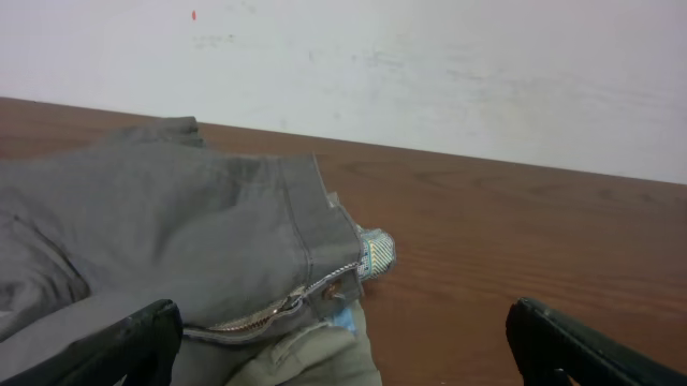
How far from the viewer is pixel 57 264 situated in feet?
0.742

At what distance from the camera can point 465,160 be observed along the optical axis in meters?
0.633

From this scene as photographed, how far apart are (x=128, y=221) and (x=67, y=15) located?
44.8 cm

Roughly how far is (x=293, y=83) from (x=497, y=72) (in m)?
0.337

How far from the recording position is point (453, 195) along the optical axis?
515mm

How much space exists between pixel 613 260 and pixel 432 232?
0.770 feet

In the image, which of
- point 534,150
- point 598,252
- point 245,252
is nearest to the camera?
point 245,252

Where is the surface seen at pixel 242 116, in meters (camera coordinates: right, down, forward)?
(-0.179, -0.133, 0.598)

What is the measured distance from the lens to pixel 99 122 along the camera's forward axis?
0.542 m

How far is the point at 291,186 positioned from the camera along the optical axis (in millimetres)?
332

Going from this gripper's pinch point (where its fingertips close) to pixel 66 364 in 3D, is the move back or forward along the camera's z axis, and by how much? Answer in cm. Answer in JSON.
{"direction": "back", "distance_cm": 3.5}

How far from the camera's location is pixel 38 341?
15.6 cm

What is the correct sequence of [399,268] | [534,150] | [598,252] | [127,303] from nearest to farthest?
[127,303]
[399,268]
[598,252]
[534,150]

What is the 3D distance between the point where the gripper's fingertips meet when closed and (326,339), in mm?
148

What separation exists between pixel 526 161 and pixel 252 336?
62.9cm

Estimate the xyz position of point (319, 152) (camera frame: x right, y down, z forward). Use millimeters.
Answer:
(-44, -66, 567)

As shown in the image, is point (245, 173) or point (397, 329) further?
point (245, 173)

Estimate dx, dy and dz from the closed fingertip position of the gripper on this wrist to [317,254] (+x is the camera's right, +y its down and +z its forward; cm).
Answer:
(-1.7, 0.3, 11.5)

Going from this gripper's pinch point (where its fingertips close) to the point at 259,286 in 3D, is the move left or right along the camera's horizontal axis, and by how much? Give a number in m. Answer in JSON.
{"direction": "left", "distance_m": 0.047}

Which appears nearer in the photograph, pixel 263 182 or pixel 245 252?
pixel 245 252

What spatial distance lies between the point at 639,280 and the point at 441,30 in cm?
42.8

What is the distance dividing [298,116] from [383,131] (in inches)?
5.95

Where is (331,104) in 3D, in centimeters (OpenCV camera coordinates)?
(-2.6, -15.1, 59.3)

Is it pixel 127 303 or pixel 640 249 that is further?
pixel 640 249

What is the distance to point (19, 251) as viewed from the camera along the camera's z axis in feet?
0.713

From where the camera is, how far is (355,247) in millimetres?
221

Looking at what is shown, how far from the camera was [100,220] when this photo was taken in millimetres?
257
